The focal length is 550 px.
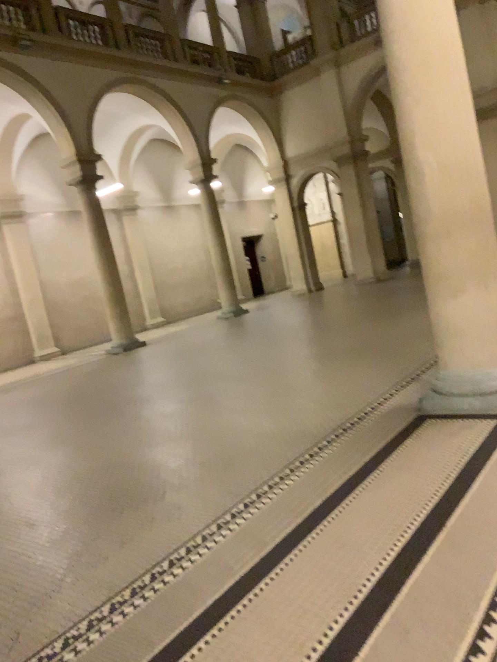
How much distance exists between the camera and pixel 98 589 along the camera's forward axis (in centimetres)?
266

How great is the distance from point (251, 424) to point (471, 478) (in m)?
2.13

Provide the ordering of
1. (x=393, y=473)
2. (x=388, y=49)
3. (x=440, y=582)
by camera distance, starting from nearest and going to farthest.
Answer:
(x=440, y=582) < (x=393, y=473) < (x=388, y=49)

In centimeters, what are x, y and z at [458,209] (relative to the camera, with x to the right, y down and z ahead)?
(149, -81, 390)

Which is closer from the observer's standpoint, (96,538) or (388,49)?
(96,538)

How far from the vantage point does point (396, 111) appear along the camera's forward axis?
4027mm

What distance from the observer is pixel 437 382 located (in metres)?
4.15

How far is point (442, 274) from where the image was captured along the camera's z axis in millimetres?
4008

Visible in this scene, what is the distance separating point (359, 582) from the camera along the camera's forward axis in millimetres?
2254

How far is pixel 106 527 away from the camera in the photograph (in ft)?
11.0

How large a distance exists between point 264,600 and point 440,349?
251cm

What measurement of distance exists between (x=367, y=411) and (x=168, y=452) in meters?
1.68

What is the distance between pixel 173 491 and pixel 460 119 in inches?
126

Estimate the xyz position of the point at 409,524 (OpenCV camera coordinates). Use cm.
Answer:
(77, 96, 261)

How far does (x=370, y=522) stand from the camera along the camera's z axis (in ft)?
8.93

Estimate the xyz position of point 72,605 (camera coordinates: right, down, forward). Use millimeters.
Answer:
(-819, 1319, 2580)

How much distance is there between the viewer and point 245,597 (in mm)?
2332

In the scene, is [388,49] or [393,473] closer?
[393,473]

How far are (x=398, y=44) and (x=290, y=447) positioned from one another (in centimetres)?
299

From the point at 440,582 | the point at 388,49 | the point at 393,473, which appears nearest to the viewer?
the point at 440,582

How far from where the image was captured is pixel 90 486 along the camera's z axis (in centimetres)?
413

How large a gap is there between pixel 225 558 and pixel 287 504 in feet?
2.03
